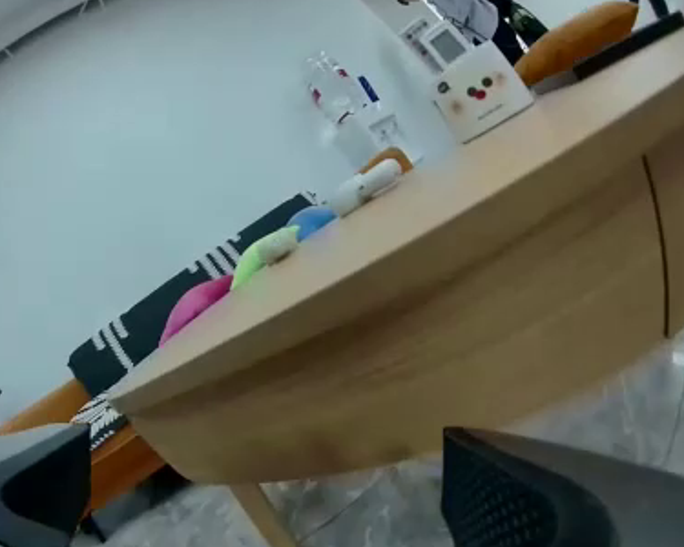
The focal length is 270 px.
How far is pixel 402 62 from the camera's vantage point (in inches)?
81.99

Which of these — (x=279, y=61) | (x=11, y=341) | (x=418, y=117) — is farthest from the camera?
(x=418, y=117)

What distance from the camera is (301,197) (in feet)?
4.799

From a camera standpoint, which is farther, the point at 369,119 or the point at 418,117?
the point at 418,117

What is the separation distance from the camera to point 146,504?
22.86 inches

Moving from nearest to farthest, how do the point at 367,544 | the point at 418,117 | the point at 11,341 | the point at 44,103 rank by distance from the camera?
the point at 367,544, the point at 11,341, the point at 44,103, the point at 418,117

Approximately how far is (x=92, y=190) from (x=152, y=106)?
0.594 meters

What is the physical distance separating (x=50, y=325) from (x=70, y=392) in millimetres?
405

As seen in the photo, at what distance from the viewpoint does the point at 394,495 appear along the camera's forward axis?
438 millimetres

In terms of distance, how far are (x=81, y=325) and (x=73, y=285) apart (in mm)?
209

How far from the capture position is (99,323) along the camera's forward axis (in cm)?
96.3

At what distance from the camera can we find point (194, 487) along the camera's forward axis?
2.024 feet

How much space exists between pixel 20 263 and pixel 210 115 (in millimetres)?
1324

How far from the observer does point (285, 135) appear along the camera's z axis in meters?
1.520

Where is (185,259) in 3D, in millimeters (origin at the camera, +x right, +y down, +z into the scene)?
(-758, -80, 1199)

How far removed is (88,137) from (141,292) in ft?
3.086

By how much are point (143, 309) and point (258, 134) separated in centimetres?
114.8

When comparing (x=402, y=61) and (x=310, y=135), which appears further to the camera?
(x=402, y=61)

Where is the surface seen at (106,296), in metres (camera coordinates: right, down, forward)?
(-1.109, 0.094, 0.996)

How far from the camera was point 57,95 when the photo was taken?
0.903m

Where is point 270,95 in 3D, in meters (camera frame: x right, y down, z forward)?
(-0.373, -1.098, 1.509)

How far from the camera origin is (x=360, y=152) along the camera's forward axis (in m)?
1.574

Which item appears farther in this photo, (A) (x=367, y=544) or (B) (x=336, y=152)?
(B) (x=336, y=152)
